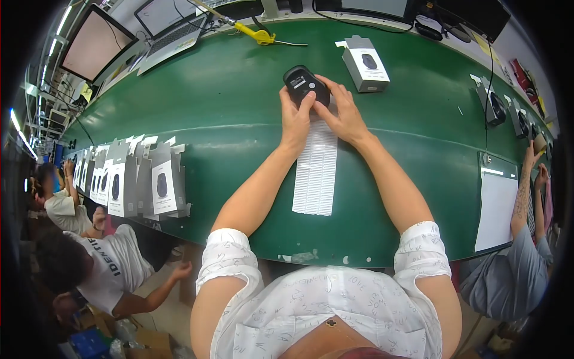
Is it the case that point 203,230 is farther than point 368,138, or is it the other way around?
point 203,230

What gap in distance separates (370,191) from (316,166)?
12.8 cm

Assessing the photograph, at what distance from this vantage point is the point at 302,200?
14.74 inches

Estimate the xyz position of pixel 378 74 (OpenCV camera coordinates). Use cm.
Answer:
(20.9, -23.9, 32.6)

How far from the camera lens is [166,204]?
0.33 meters

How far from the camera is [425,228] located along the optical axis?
247 millimetres

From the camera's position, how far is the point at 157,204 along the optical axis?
1.090 feet

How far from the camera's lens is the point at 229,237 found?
0.989ft

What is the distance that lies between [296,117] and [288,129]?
1.05 inches

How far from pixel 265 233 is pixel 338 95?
312 mm

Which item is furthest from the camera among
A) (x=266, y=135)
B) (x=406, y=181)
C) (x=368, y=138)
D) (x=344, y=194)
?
(x=266, y=135)

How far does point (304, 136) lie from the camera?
0.32m

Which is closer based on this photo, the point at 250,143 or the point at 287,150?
the point at 287,150

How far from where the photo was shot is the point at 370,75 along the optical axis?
12.88 inches

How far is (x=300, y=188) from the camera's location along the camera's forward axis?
14.87 inches

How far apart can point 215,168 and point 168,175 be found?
0.377ft

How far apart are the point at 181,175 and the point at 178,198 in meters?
0.08

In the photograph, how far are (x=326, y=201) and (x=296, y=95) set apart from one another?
0.22 meters

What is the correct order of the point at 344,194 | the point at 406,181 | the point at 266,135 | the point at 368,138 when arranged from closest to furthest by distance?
the point at 406,181 < the point at 368,138 < the point at 344,194 < the point at 266,135

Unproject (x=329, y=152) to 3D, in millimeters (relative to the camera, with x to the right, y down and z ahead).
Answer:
(90, -59, 371)

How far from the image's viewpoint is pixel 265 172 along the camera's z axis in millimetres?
331

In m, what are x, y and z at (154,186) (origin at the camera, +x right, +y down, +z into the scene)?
(-0.298, 0.014, 0.339)

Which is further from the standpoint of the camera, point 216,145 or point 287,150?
point 216,145
